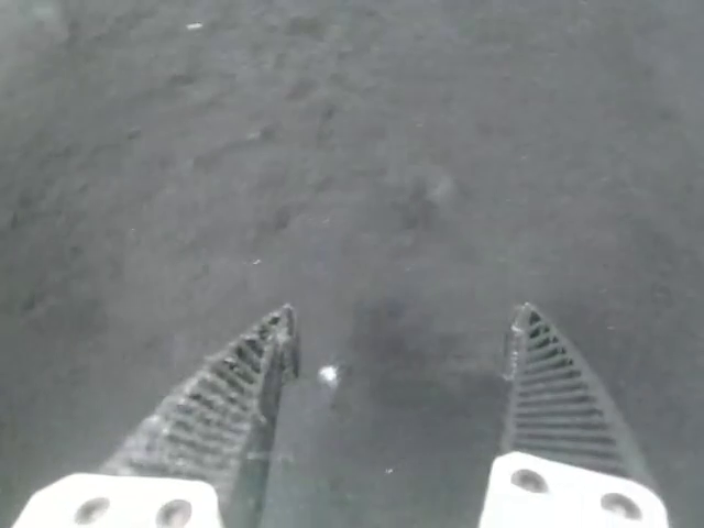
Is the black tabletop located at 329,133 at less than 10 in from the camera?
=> Yes.
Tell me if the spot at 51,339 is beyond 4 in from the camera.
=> Yes.
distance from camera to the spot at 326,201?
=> 6.5 in.
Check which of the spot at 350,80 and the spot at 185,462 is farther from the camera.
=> The spot at 350,80.
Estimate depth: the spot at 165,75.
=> 6.7 in.
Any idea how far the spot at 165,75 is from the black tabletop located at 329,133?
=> 2.3 in.
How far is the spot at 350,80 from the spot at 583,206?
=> 3.6 in.
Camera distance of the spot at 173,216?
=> 6.4 in.
